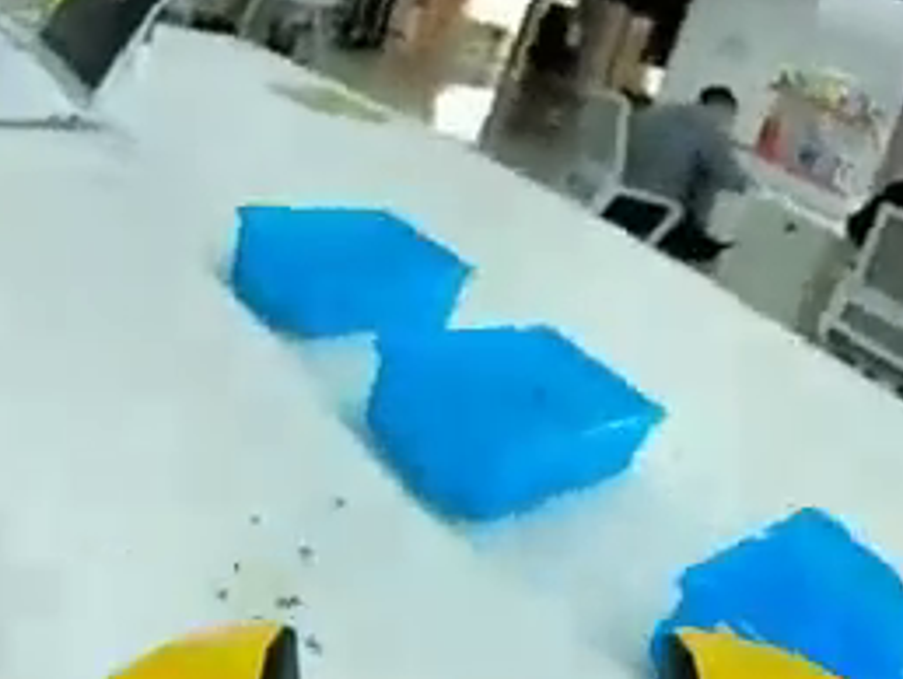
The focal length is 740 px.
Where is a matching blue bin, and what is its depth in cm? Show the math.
Pixel: (502, 390)
Edge pixels: (369, 430), (662, 414)
Size in the image = √((662 − 369)² + (430 − 414)²) = 293 px
Actual size ≈ 19.4 cm
Distance = focal length × actual size / size in the image = 740 × 19.4 / 293 = 49.0 cm
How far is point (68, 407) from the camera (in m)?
0.361
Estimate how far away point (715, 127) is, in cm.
302.3
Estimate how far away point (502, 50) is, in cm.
462.5
